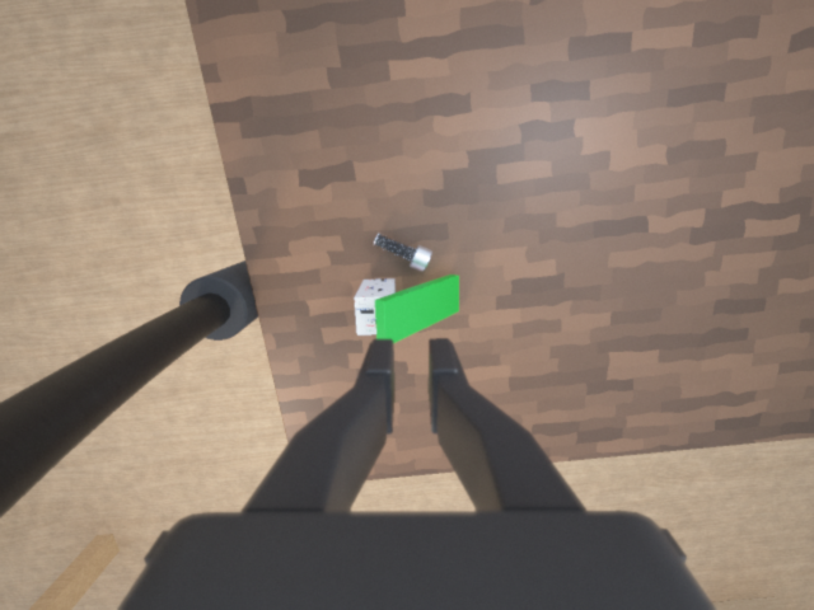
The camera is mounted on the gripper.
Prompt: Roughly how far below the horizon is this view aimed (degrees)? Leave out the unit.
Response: 74

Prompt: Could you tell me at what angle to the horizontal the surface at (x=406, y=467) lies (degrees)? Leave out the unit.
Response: 0

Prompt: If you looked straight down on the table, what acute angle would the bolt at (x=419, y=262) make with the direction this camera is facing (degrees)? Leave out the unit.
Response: 65

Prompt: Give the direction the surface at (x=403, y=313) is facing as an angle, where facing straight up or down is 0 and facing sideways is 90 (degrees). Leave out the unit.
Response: 52

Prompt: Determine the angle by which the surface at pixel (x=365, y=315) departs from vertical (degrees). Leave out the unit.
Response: 90

